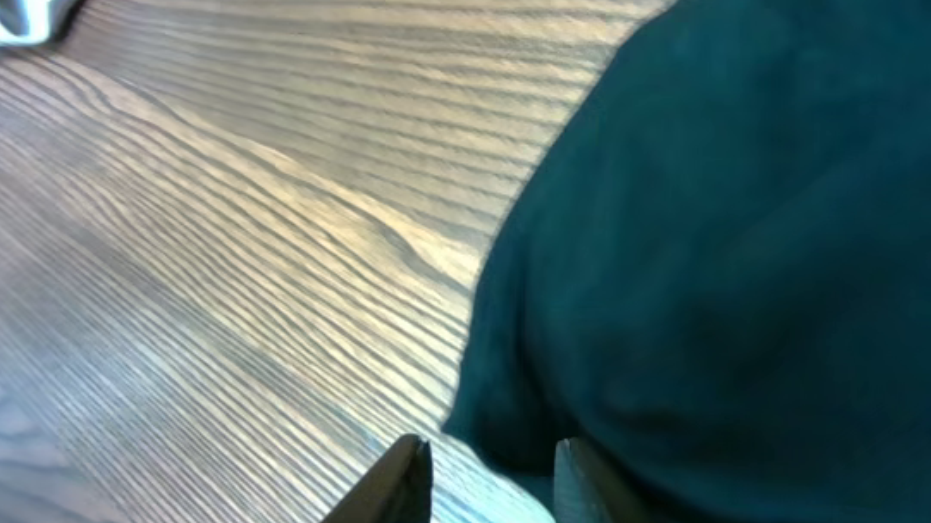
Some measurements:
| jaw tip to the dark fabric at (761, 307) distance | 9.3 cm |
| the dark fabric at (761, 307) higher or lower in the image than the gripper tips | higher |
